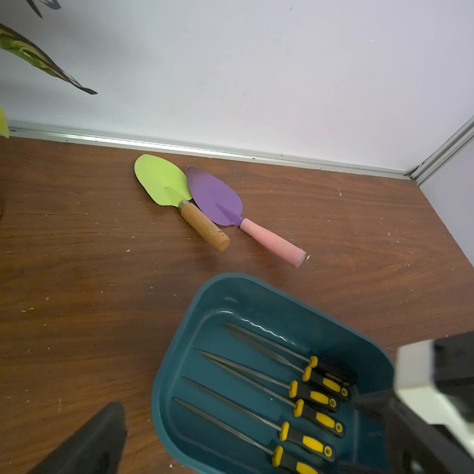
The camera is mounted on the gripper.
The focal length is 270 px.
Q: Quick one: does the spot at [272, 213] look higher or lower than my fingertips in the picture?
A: higher
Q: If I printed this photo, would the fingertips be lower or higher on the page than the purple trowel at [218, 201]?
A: lower
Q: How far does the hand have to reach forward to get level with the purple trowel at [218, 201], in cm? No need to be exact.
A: 33 cm
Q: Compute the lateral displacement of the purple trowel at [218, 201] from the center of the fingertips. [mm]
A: 50 mm left
